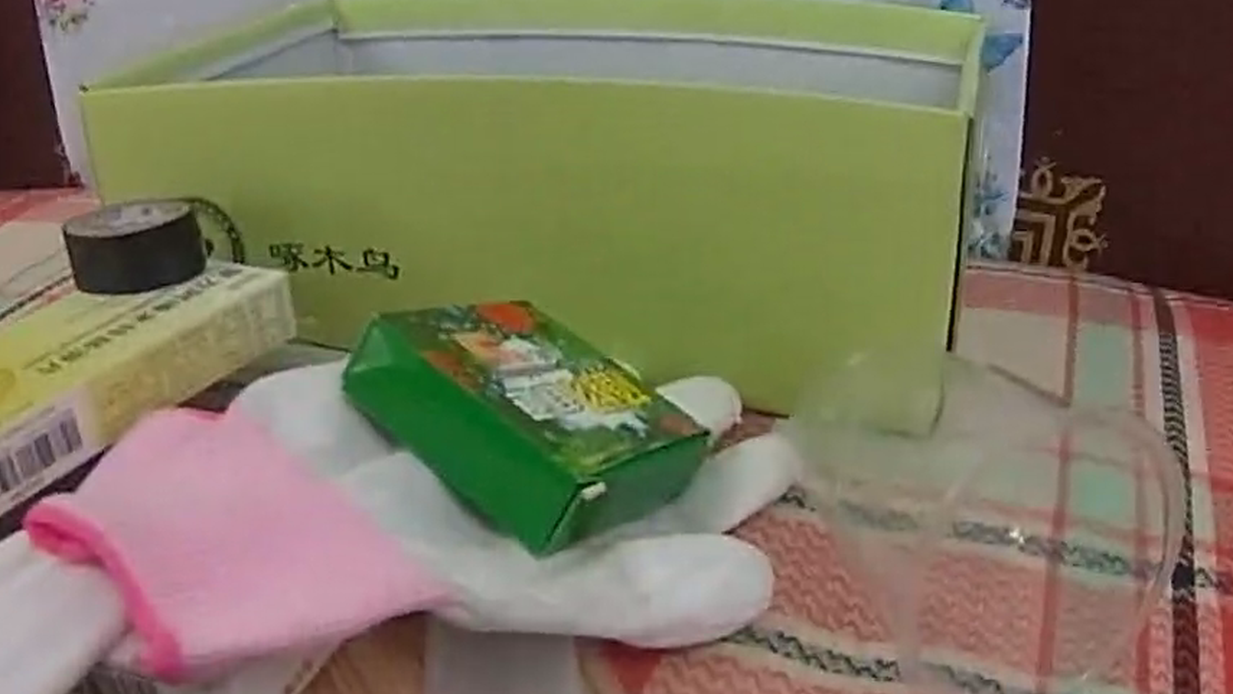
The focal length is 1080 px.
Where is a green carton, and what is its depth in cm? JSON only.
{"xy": [553, 440], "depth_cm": 21.4}
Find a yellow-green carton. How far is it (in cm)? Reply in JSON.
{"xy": [48, 388], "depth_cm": 23.8}
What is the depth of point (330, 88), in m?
0.277
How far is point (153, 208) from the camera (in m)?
0.297
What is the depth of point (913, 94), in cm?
35.9
